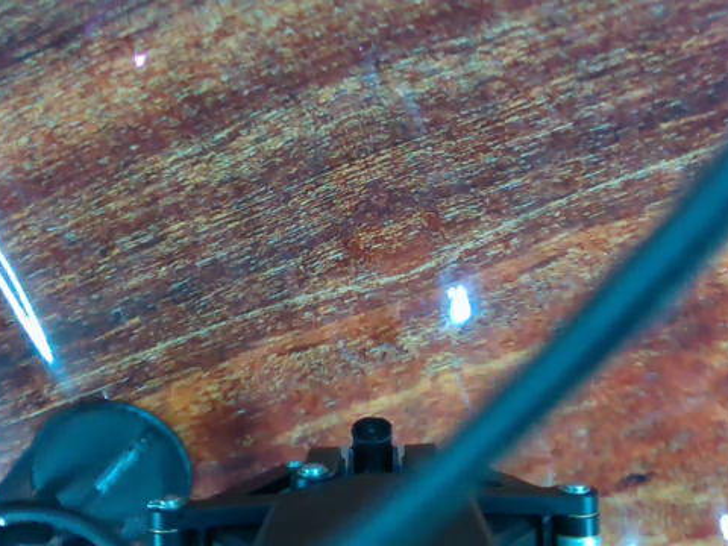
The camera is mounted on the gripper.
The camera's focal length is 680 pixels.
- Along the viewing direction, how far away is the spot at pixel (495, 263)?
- 0.327 meters
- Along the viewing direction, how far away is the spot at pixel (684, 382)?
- 0.345 meters
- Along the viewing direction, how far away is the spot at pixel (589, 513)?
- 0.129 meters
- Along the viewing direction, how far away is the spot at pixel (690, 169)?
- 0.313 meters
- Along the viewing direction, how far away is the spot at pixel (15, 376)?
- 0.344 meters
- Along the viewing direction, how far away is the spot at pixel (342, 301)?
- 0.333 meters
